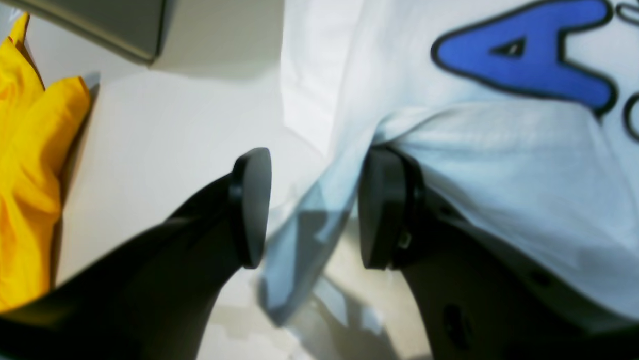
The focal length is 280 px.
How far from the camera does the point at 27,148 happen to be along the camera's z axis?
0.923 ft

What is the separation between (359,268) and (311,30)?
0.151 meters

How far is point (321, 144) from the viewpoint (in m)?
0.172

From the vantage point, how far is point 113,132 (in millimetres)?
267

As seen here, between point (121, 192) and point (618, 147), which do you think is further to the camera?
point (121, 192)

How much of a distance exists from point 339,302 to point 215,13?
23.3cm

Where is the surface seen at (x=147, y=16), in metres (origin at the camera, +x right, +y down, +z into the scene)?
(-0.142, -0.135, 0.234)

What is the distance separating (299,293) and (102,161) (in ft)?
0.771

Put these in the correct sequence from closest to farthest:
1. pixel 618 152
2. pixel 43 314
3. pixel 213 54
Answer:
pixel 43 314 → pixel 618 152 → pixel 213 54

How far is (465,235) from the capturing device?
0.067 meters

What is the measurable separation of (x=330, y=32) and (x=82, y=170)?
27.7cm

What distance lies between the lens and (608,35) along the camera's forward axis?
0.382 feet

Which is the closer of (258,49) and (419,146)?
(419,146)

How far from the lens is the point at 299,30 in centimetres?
18.7

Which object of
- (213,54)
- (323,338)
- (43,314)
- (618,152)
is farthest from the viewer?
(213,54)

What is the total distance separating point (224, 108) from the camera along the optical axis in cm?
21.0

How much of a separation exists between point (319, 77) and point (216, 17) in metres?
0.115

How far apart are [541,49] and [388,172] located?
4.24 inches

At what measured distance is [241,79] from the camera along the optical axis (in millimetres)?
207

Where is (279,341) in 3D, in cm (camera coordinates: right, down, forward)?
(-2.3, 9.4, 16.3)

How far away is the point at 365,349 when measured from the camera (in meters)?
0.139

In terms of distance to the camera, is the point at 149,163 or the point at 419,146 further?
the point at 149,163

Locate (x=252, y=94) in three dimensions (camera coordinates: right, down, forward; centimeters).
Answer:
(-4.7, -6.1, 20.0)
